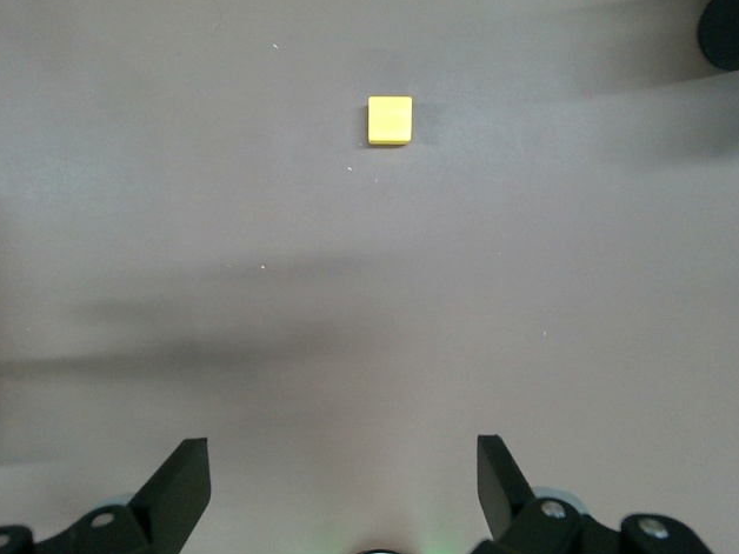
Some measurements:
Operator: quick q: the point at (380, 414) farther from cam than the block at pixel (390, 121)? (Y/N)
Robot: Y
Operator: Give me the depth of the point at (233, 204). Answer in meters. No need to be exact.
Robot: about 0.59m
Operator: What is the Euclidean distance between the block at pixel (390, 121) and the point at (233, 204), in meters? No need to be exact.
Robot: about 0.23m
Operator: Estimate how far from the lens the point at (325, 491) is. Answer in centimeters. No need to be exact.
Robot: about 67cm
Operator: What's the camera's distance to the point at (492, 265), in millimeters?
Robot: about 600mm
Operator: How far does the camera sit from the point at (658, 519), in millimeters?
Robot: about 99mm
